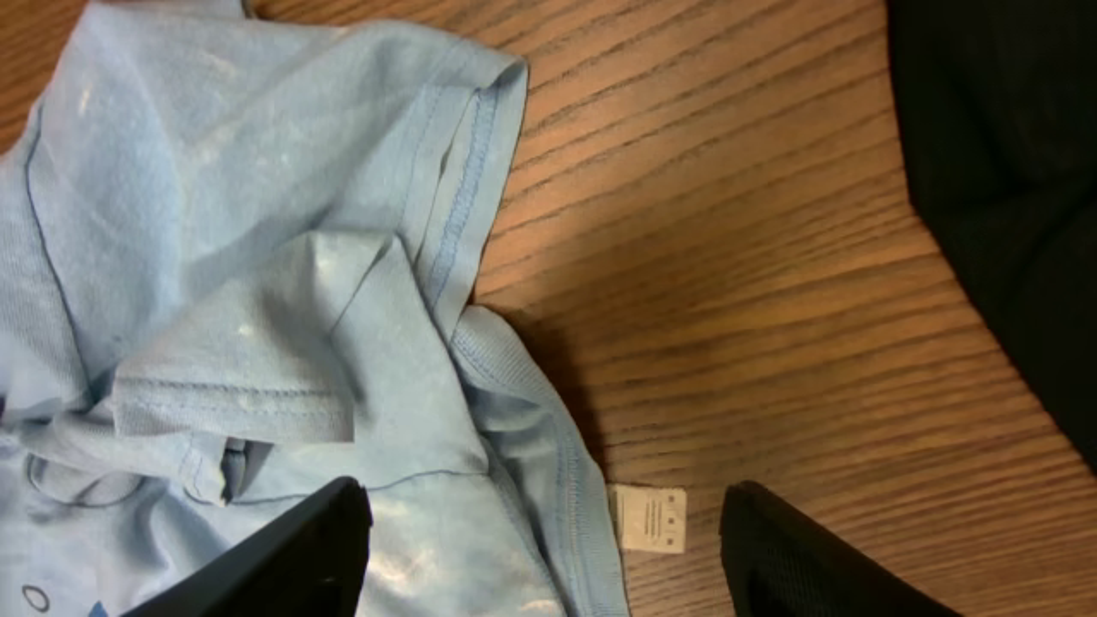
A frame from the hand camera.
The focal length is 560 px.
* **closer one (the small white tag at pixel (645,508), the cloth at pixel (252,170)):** cloth
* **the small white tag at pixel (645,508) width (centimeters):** 2.6
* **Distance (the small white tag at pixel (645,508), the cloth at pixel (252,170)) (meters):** 0.175
